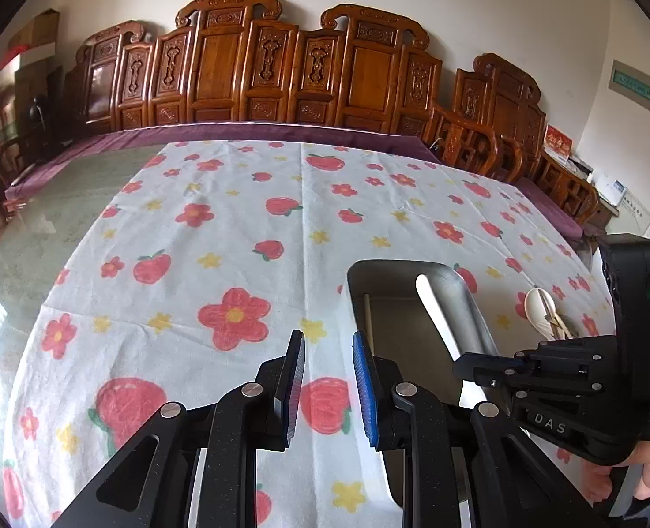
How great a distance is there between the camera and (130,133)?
92.0 centimetres

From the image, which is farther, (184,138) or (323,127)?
(323,127)

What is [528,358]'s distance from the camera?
0.147 m

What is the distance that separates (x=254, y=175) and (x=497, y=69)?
148.1 cm

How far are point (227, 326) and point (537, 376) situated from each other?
260mm

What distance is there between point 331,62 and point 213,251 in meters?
1.135

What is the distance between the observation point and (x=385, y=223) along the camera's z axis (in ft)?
1.280

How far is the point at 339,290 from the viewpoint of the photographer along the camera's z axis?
28.4 cm

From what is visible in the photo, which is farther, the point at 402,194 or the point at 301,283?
the point at 402,194

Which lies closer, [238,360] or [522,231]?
[238,360]

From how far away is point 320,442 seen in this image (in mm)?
171

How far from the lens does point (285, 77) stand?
0.996m

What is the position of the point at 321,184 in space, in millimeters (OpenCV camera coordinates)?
(-7, -135, 450)

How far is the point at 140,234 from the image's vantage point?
0.303 meters

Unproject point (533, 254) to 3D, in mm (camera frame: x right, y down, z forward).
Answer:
(407, -22, 415)

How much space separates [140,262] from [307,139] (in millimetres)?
822

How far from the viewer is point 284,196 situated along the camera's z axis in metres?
0.406
